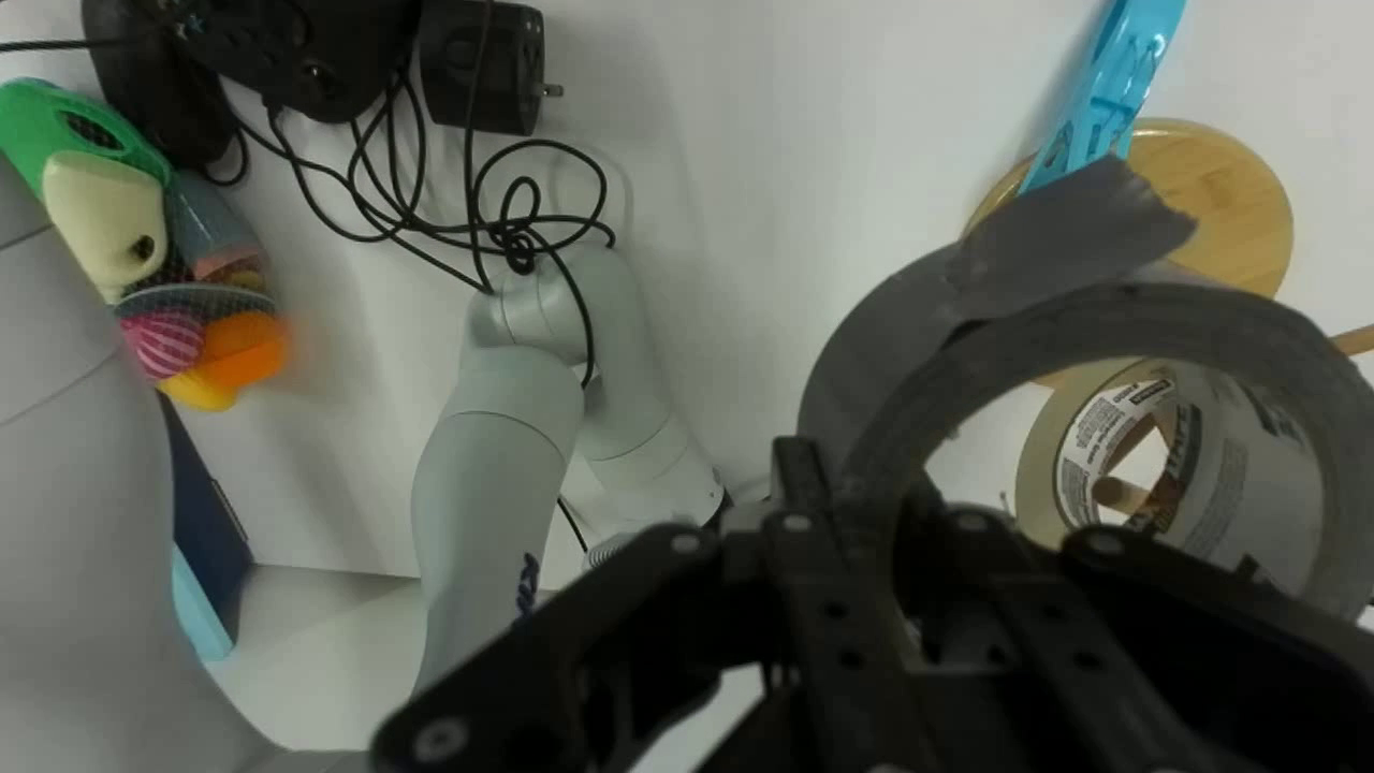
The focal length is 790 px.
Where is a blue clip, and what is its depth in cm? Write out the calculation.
Position in the image: (1133, 39)
Endpoints: (1077, 83), (1137, 114)
Apparent size = sqrt((1137 - 1077)**2 + (114 - 83)**2) = 68 px
Real size ~ 3.1 cm
Distance from the camera = focal length * real size / apparent size = 790 * 3.1 / 68 = 36.0 cm
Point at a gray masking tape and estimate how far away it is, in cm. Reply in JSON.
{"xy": [1052, 293], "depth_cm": 12.4}
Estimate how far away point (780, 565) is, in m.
0.113
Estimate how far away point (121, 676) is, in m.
0.210
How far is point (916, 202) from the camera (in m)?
0.443
